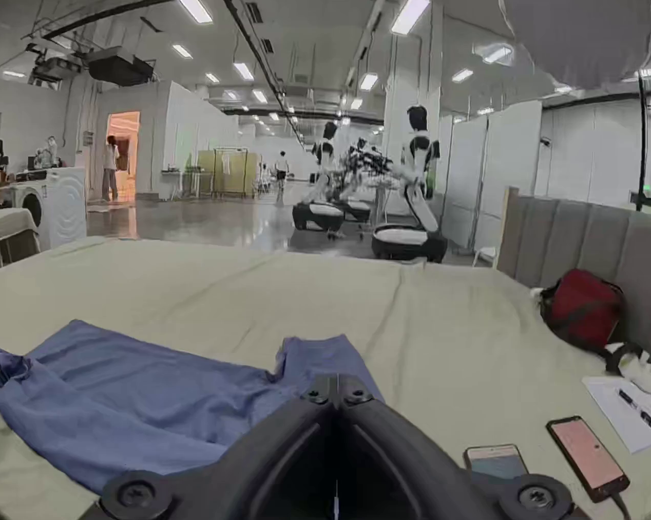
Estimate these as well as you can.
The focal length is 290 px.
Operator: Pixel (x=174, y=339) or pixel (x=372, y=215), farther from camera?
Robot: Pixel (x=372, y=215).
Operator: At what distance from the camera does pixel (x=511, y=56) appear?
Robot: 5.26 m.
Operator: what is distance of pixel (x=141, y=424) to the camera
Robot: 0.29 m.
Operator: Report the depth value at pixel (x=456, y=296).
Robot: 0.82 m.
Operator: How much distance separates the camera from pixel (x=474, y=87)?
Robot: 6.24 m.
